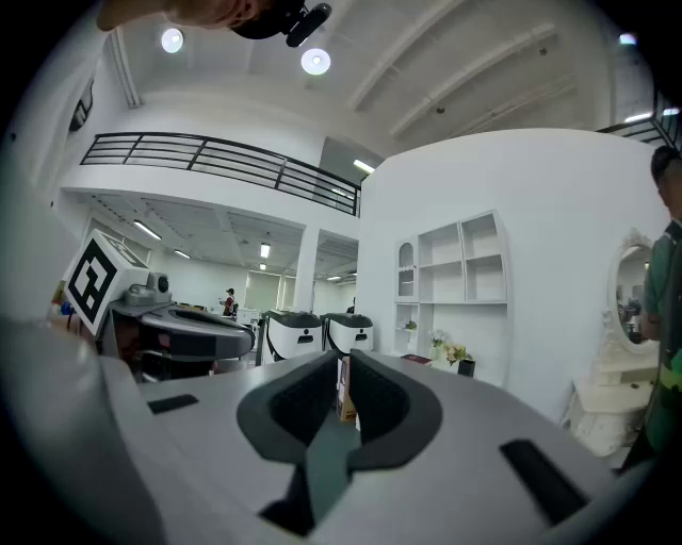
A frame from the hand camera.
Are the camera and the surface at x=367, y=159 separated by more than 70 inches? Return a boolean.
True
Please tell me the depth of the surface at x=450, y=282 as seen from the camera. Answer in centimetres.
I'd say 131.9 centimetres.
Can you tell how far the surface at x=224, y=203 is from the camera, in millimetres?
1859 millimetres.
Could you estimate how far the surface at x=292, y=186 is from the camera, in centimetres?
Estimated at 258.2 centimetres.
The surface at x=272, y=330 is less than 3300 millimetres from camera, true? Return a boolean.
True
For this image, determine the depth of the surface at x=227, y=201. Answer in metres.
It's roughly 1.883 metres from the lens.
